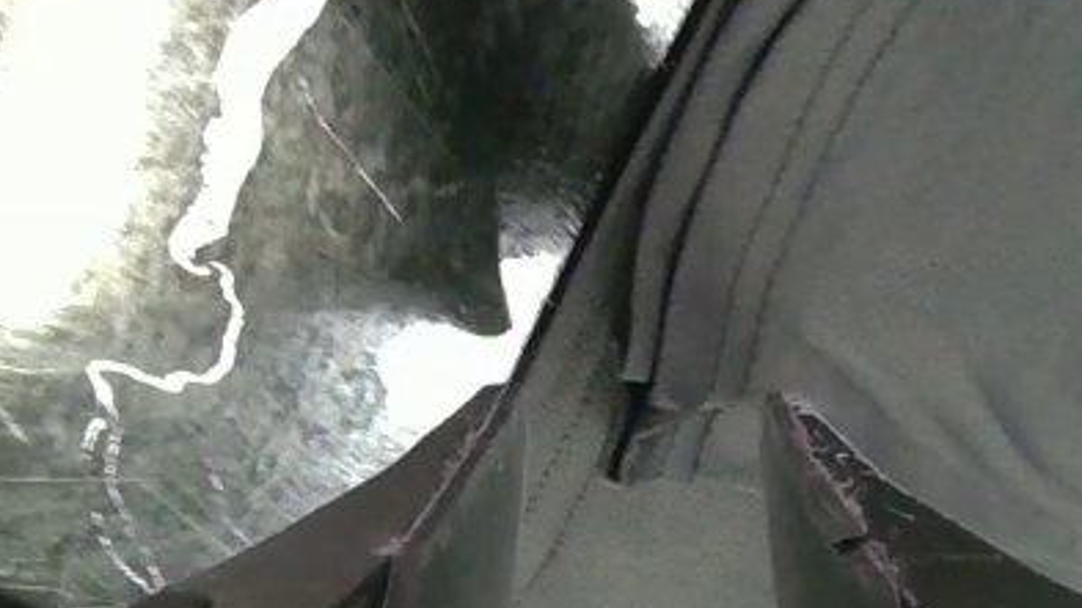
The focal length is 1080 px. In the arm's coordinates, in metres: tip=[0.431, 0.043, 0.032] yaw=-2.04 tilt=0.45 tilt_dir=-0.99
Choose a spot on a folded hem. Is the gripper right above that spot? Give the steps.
Folded hem: at (764, 160)
Spot straight below the gripper: (614, 346)
Gap right in the image ≈ 0.021 m
Gap up in the image ≈ 0.030 m
Image right, in the arm's axes = (cos(yaw), sin(yaw)) = (cos(-2.04), sin(-2.04)) = (-0.452, -0.892)
Image up, in the arm's axes = (-sin(yaw), cos(yaw)) = (0.892, -0.452)
Move = gap right * image right + gap up * image up = 0.021 * (-0.452, -0.892) + 0.030 * (0.892, -0.452) = (0.017, -0.032) m
Goal = tip + move = (0.431, 0.043) + (0.017, -0.032) = (0.448, 0.011) m
Length of the move = sqrt(0.017^2 + (-0.032)^2) = 0.036 m
Lined up (within 0.02 m)? 0.036 >= 0.02, so no
